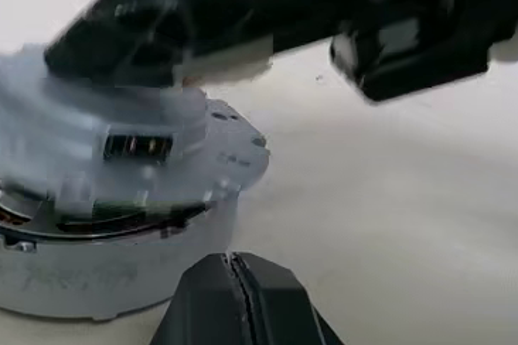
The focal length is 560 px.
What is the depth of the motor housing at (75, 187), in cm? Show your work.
True size ≈ 5.9 cm
Edges: (40, 315), (103, 87)
Size in pixels = √((103 - 40)² + (315 - 87)²) = 237 px
Depth = focal length × true size / size in pixels = 560 × 5.9 / 237 = 13.9 cm
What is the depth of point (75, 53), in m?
0.122
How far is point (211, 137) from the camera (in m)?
0.149
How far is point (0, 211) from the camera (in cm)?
13.5
